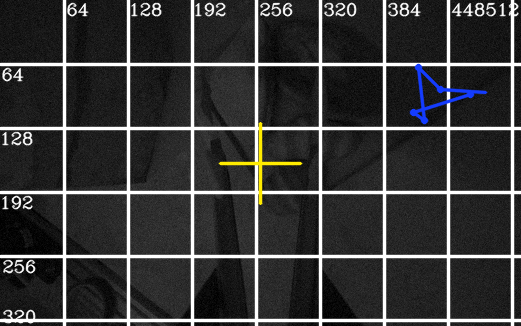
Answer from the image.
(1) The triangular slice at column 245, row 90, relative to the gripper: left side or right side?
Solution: left
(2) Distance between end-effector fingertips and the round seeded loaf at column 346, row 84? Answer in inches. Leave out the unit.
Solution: 8.5
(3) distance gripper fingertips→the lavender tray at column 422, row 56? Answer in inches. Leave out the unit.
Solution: 13.0
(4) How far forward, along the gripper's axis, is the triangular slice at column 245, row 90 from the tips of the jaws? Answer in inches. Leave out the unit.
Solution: 7.9
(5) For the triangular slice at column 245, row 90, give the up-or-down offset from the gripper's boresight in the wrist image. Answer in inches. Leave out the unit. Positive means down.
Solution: -2.6
